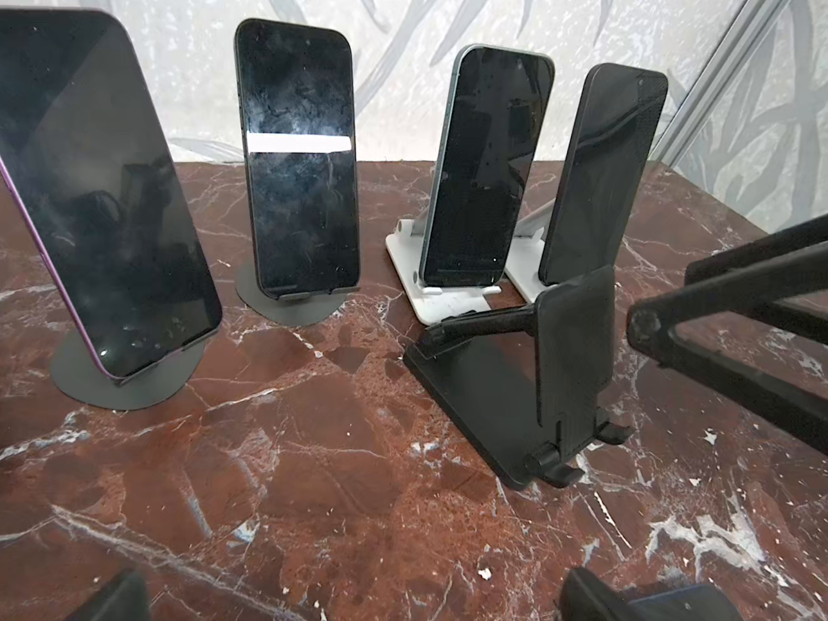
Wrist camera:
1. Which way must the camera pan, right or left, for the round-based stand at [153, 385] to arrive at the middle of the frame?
Left.
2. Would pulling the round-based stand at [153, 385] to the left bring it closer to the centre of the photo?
No.
